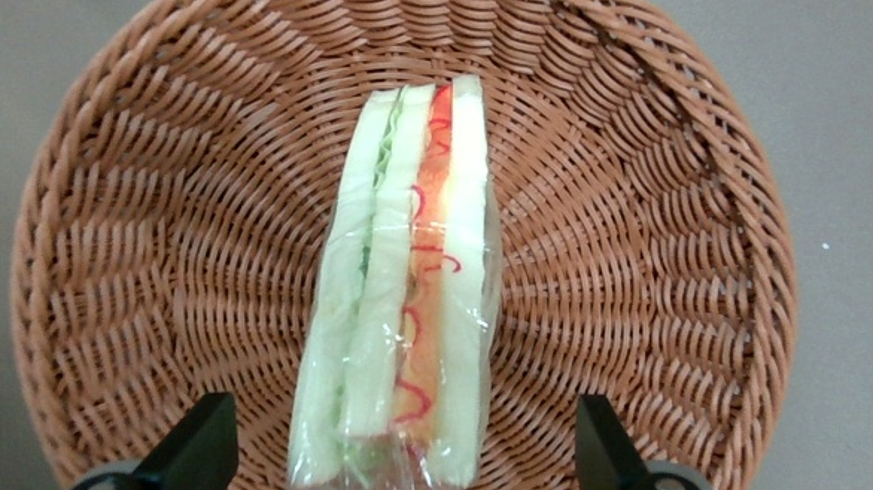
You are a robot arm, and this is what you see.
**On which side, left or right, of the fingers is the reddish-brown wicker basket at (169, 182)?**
Left, I think.

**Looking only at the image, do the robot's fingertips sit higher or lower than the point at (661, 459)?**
In the image, the robot's fingertips appear higher than the point at (661, 459).

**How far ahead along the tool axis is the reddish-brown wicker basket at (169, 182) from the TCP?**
9 centimeters or so.

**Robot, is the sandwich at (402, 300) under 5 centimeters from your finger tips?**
yes

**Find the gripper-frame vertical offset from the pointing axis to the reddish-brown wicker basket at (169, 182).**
It's 5 centimeters up.

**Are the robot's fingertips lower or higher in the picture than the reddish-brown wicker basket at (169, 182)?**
In the picture, the robot's fingertips appear lower than the reddish-brown wicker basket at (169, 182).

